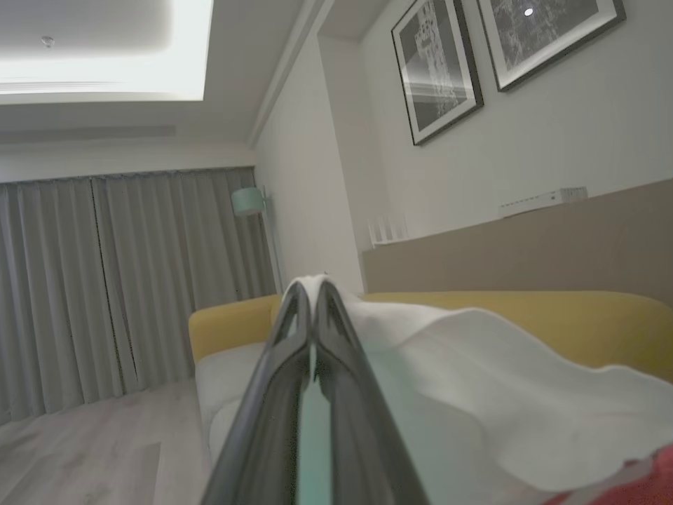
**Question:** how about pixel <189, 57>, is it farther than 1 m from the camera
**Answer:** Yep

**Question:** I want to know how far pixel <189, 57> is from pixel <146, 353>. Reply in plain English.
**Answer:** Close to 2.52 m.

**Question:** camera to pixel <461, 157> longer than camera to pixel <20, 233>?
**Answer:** Nope

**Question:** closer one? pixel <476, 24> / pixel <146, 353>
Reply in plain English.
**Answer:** pixel <476, 24>

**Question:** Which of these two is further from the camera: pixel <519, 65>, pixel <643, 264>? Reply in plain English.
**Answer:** Pixel <519, 65> is further away.

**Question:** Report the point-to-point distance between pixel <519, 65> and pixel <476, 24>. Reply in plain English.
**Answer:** Just about 0.30 m.

